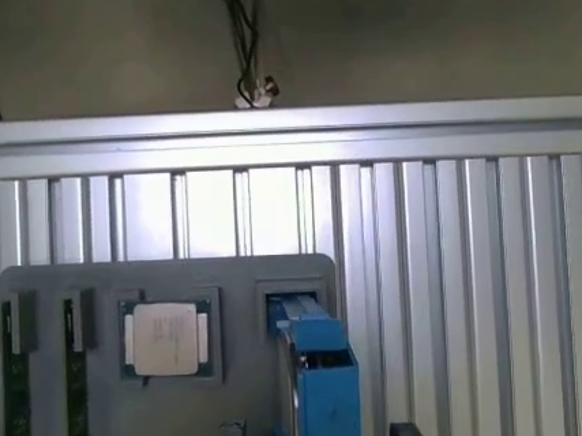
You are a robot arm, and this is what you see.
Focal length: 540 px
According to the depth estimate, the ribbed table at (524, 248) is 34.1 cm from the camera.
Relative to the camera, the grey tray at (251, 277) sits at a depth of 32.6 cm.
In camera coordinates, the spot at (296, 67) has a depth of 118.7 cm.
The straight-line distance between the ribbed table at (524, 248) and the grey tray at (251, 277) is 17.2 cm.
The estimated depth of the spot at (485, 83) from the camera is 120.4 cm.
